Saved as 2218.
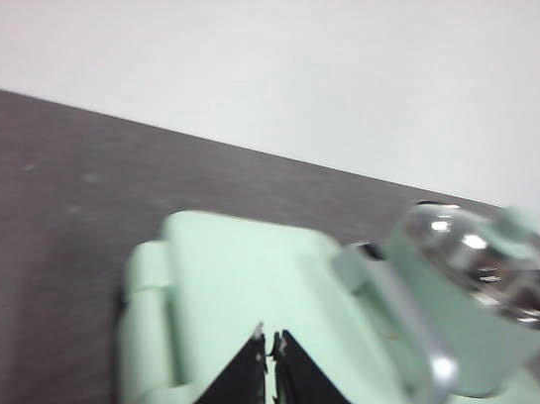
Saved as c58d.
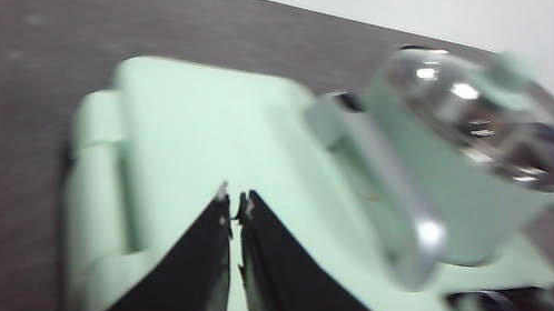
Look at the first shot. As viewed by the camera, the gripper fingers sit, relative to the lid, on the left.
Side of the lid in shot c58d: right.
